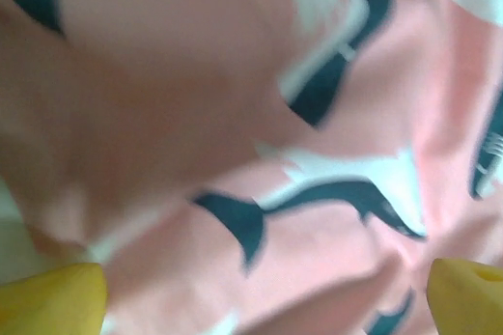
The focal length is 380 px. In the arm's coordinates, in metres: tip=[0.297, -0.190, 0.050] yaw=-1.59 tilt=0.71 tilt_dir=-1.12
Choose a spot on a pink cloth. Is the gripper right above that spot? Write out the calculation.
Pink cloth: pixel (266, 110)
Where the gripper would land: (206, 238)
Error right in the image ~ 0.023 m
Error up in the image ~ 0.038 m
Image right, in the arm's axes = (cos(yaw), sin(yaw)) = (cos(-1.59), sin(-1.59)) = (-0.019, -1.000)
Image up, in the arm's axes = (-sin(yaw), cos(yaw)) = (1.000, -0.019)
Move = error right * image right + error up * image up = 0.023 * (-0.019, -1.000) + 0.038 * (1.000, -0.019) = (0.038, -0.024) m
Target = tip + move = (0.297, -0.190) + (0.038, -0.024) = (0.335, -0.214) m
Distance to move = sqrt(0.038**2 + (-0.024)**2) = 0.045 m
Lined up (within 0.02 m)? 0.045 >= 0.02, so no
